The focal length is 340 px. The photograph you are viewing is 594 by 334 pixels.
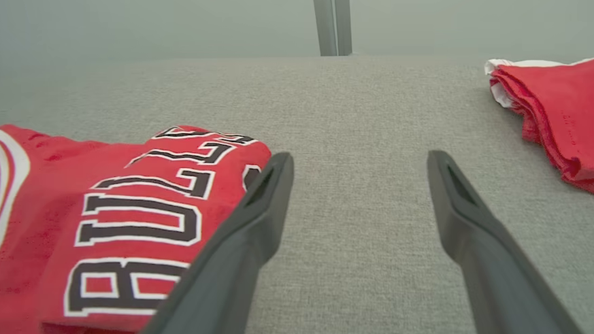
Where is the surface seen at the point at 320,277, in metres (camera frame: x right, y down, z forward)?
(0.014, 0.064, 0.200)

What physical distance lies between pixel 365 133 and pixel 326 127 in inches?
1.46

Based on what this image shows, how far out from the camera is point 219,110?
0.35 meters

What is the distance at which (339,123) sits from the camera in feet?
0.99

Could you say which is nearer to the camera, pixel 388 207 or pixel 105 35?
pixel 388 207

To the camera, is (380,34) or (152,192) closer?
(152,192)

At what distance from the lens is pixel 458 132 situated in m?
0.27

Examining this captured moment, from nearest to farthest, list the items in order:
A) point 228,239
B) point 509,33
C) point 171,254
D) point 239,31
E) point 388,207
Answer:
point 228,239 < point 171,254 < point 388,207 < point 509,33 < point 239,31

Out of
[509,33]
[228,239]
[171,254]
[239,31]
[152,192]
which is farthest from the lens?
[239,31]

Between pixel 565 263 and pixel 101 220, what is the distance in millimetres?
253

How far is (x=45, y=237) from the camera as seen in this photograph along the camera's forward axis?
0.21m

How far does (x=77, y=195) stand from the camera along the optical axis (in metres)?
0.21

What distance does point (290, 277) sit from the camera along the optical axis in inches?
8.05

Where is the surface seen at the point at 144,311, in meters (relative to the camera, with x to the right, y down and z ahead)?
(-0.063, 0.060, 0.154)

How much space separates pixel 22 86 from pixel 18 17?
57.4 cm

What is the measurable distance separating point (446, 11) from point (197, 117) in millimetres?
550

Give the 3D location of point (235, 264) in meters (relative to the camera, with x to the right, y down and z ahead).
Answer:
(-0.012, 0.020, 0.073)

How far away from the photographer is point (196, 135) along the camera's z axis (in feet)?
0.82

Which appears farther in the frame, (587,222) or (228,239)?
(587,222)

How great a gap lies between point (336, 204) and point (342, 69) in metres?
0.22

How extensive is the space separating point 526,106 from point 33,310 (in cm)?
33.9

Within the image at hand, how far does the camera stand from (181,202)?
0.629ft

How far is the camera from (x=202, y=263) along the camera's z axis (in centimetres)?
7.3
